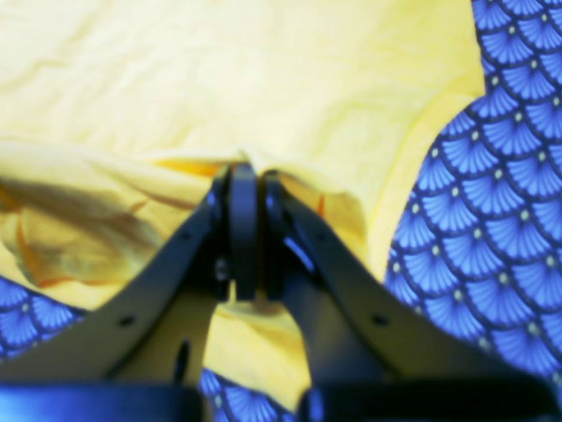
- Say the depth of the point at (472, 259).
Options: 20.8 centimetres | 40.3 centimetres
- 20.8 centimetres
- Looking at this photo, is the point at (114, 30) farther from the camera than the point at (540, 319)?
Options: No | Yes
- Yes
- How far off is the point at (411, 196) from whoever took this picture?
Options: 11.9 centimetres | 21.4 centimetres
- 21.4 centimetres
- How far is the point at (529, 34) away from the T-shirt at (175, 75)?
Options: 24.8 centimetres | 44.8 centimetres
- 24.8 centimetres
- Checking: how far is the point at (529, 34) from my camera right now?
Options: 22.7 centimetres | 11.4 centimetres | 16.1 centimetres
- 22.7 centimetres
